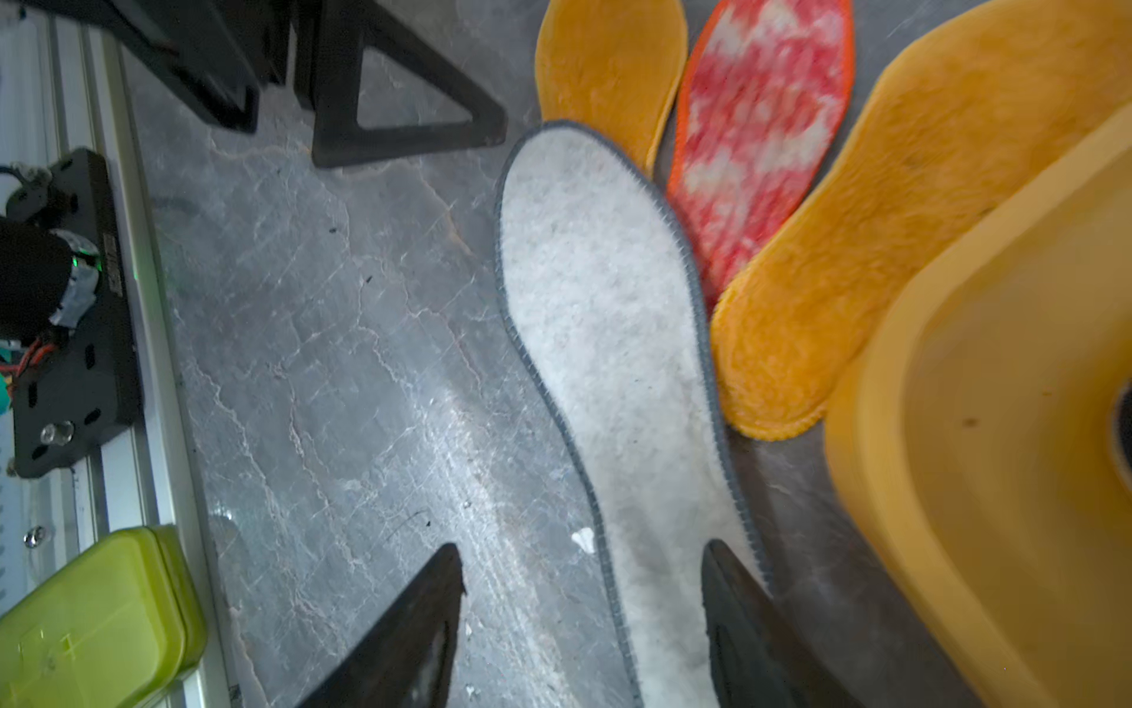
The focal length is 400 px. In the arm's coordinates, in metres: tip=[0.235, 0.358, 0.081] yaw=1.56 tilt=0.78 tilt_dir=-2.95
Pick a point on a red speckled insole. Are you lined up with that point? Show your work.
Red speckled insole: at (768, 77)
Spot straight below the gripper: (608, 533)
Error right in the image: about 0.081 m
Error up in the image: about 0.193 m
Image right, in the arm's axes = (cos(yaw), sin(yaw)) = (cos(1.56), sin(1.56)) = (0.011, 1.000)
Image up, in the arm's axes = (-sin(yaw), cos(yaw)) = (-1.000, 0.011)
Move = error right * image right + error up * image up = 0.081 * (0.011, 1.000) + 0.193 * (-1.000, 0.011) = (-0.192, 0.083) m
Target = tip + move = (0.235, 0.358) + (-0.192, 0.083) = (0.043, 0.441) m
Length of the move = sqrt((-0.192)^2 + 0.083^2) = 0.209 m
Lined up (within 0.02 m)? 0.209 >= 0.02, so no
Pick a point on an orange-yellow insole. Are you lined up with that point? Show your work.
Orange-yellow insole: at (611, 52)
Spot straight below the gripper: (608, 533)
Error right in the image: about 0.005 m
Error up in the image: about 0.220 m
Image right, in the arm's axes = (cos(yaw), sin(yaw)) = (cos(1.56), sin(1.56)) = (0.011, 1.000)
Image up, in the arm's axes = (-sin(yaw), cos(yaw)) = (-1.000, 0.011)
Move = error right * image right + error up * image up = 0.005 * (0.011, 1.000) + 0.220 * (-1.000, 0.011) = (-0.220, 0.007) m
Target = tip + move = (0.235, 0.358) + (-0.220, 0.007) = (0.015, 0.365) m
Length of the move = sqrt((-0.220)^2 + 0.007^2) = 0.220 m
Lined up (within 0.02 m)? 0.220 >= 0.02, so no
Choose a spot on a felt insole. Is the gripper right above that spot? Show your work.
Felt insole: at (599, 288)
Spot straight below the gripper: (608, 533)
Error right in the image: about -0.001 m
Error up in the image: about 0.092 m
Image right, in the arm's axes = (cos(yaw), sin(yaw)) = (cos(1.56), sin(1.56)) = (0.011, 1.000)
Image up, in the arm's axes = (-sin(yaw), cos(yaw)) = (-1.000, 0.011)
Move = error right * image right + error up * image up = -0.001 * (0.011, 1.000) + 0.092 * (-1.000, 0.011) = (-0.092, 0.000) m
Target = tip + move = (0.235, 0.358) + (-0.092, 0.000) = (0.143, 0.358) m
Length of the move = sqrt((-0.092)^2 + 0.000^2) = 0.092 m
Lined up (within 0.02 m)? 0.092 >= 0.02, so no
